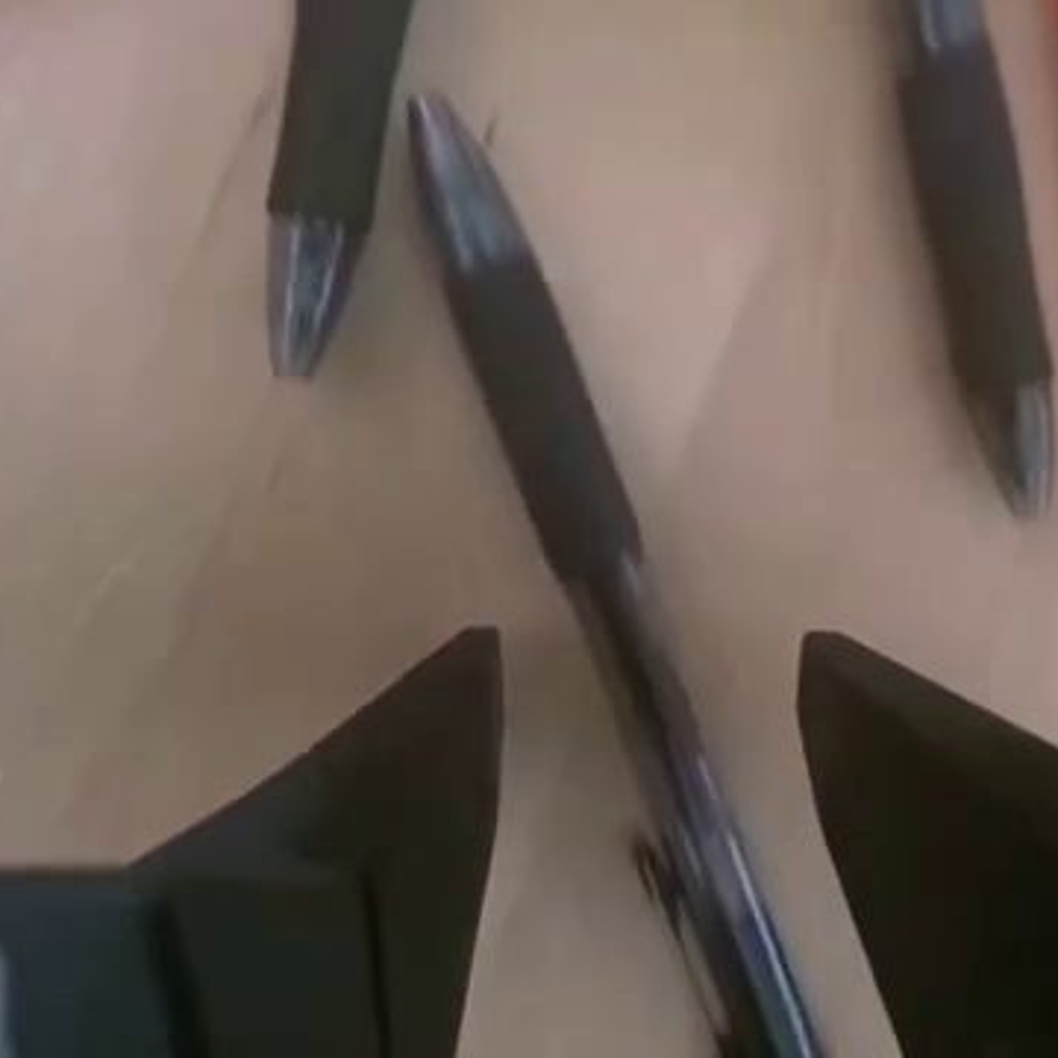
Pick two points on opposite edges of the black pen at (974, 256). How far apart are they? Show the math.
True size ≈ 1.0 cm
Endpoints: (934, 264), (1027, 247)
Size in the image = √((1027 - 934)² + (264 - 247)²) = 95 px
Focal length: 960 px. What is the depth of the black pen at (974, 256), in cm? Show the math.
Distance from the camera = focal length × true size / size in the image = 960 × 1.0 / 95 = 10.1 cm
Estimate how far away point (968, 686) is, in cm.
12.2
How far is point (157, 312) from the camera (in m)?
0.100
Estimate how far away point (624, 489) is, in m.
0.107
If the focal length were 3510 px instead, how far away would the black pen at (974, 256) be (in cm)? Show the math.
Distance from the camera = focal length × true size / size in the image = 3510 × 1.0 / 95 = 36.9 cm
